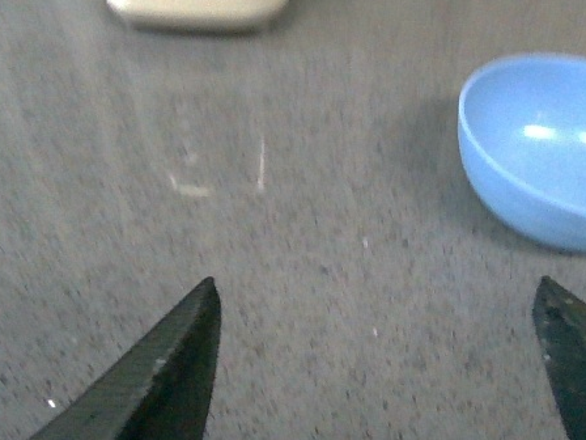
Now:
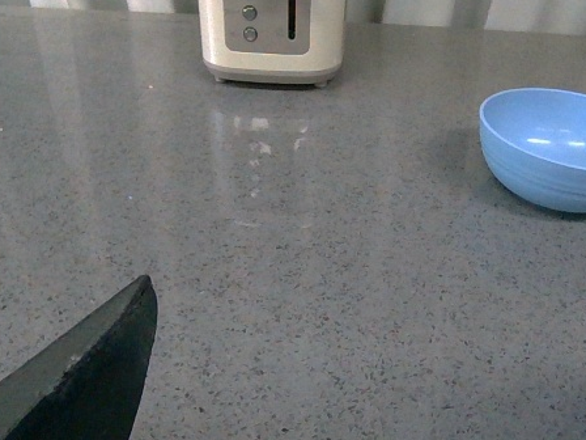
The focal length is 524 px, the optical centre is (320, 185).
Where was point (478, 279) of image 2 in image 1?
[438, 369]
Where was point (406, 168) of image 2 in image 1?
[359, 167]
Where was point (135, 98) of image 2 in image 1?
[15, 55]
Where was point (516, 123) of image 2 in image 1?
[508, 104]
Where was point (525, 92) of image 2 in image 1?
[524, 61]
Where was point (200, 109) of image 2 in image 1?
[99, 71]
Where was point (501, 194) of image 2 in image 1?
[482, 210]
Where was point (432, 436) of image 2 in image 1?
out of view
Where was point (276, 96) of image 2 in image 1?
[202, 47]
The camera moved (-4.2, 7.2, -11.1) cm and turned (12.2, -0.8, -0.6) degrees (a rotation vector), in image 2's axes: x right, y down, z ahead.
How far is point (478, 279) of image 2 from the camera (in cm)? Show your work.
Same point in image 1: (438, 369)
Lens distortion: small
Without the rotation = (438, 369) rotated by (-12.2, 0.8, 0.6) degrees = (456, 509)
Shift in y = 509 - 279 = 230 px
Pixels from centre = 509 - 185 = 324 px
Depth = (focal length * move down - pixels from centre * move ahead) / shift = (524 * 7.2 - 324 * (-11.1)) / 230 = (3772.8 - (-3596.4)) / 230 = 7369.2 / 230 = 32.0 cm
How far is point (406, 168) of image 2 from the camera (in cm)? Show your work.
Same point in image 1: (359, 167)
Lens distortion: small
Without the rotation = (359, 167) rotated by (-12.2, 0.8, 0.6) degrees = (367, 280)
Shift in y = 280 - 168 = 112 px
Pixels from centre = 280 - 185 = 95 px
Depth = (focal length * move down - pixels from centre * move ahead) / shift = (524 * 7.2 - 95 * (-11.1)) / 112 = (3772.8 - (-1054.5)) / 112 = 4827.3 / 112 = 43.1 cm
